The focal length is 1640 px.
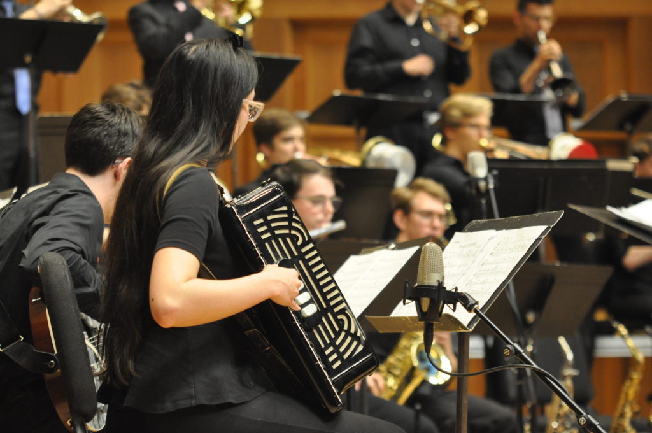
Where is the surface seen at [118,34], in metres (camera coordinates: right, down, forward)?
(-1.86, -1.62, 14.66)

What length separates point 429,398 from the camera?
8.16 m

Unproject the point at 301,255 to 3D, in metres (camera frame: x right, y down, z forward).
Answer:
(-0.06, 0.10, 4.04)

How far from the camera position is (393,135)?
36.4ft

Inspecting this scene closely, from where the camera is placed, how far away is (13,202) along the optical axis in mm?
4988

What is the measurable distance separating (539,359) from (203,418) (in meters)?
5.49

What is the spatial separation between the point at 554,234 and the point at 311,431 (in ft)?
16.6

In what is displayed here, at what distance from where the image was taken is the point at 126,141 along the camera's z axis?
519 centimetres

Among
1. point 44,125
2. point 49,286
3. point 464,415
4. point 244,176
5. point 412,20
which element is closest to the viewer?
point 49,286

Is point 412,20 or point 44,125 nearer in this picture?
point 44,125

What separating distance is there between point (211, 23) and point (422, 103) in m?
1.61

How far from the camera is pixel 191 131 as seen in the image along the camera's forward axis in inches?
158

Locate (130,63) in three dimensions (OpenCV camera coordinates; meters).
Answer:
(-1.76, -1.37, 14.71)

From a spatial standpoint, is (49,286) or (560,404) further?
(560,404)

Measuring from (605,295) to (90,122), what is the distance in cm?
615

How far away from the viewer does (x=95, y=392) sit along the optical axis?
4.02 metres

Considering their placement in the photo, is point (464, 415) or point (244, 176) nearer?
point (464, 415)

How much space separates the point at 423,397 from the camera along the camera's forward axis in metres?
8.23

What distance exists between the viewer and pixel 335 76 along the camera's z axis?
14961 mm

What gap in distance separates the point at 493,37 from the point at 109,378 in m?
11.3

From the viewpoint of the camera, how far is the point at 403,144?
11.1 meters

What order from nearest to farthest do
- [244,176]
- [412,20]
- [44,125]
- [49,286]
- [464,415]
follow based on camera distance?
[49,286], [464,415], [44,125], [412,20], [244,176]

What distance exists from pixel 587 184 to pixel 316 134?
6524 mm
